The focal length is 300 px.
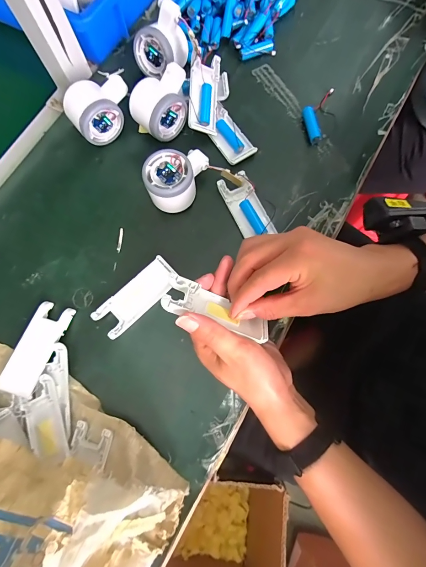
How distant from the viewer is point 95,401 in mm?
328

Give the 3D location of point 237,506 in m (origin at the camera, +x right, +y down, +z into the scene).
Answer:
(0.080, 0.718, 0.956)

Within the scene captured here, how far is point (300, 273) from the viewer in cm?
24.2

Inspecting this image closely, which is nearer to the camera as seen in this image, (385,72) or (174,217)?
(174,217)

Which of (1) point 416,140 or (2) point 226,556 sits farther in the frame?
(2) point 226,556

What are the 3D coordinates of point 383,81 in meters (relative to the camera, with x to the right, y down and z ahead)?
(0.242, -0.288, 0.423)

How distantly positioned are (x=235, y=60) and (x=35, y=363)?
1.620ft

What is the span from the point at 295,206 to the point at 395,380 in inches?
9.98

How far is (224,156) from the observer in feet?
1.317

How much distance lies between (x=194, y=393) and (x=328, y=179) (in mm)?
314

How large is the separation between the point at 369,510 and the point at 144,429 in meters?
0.231

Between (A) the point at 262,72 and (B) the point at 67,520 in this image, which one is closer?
(B) the point at 67,520

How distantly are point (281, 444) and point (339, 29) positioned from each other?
0.581m

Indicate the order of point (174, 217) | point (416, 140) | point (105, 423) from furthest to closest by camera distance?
point (416, 140), point (174, 217), point (105, 423)

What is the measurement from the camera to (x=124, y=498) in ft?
0.771

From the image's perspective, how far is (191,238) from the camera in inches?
14.67

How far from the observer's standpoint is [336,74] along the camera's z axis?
1.435ft

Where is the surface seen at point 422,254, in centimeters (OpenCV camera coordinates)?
(19.7, -2.8, 28.0)

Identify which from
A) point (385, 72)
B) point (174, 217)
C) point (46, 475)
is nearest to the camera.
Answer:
point (46, 475)

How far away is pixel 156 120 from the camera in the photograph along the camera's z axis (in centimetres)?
37.4

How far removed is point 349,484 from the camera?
283 mm

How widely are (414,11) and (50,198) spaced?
23.96 inches

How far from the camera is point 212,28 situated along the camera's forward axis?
44.2cm
